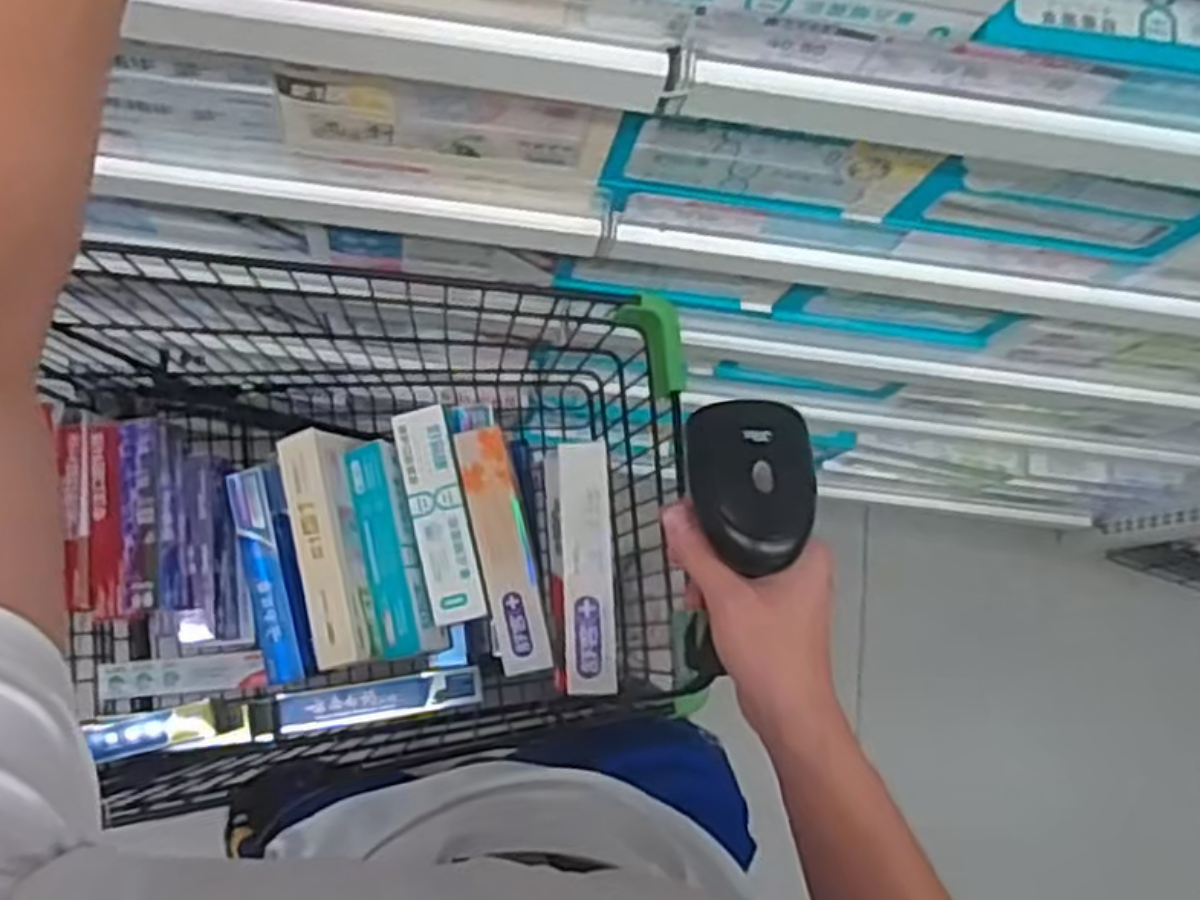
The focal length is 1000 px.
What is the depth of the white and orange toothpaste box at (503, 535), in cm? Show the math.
Opposite edges: (478, 425), (528, 674)
Real span ≈ 23.9 cm
Apparent span = √((528 - 478)² + (674 - 425)²) = 254 px
Depth = focal length · real span / apparent span = 1000 · 23.9 / 254 = 94.1 cm
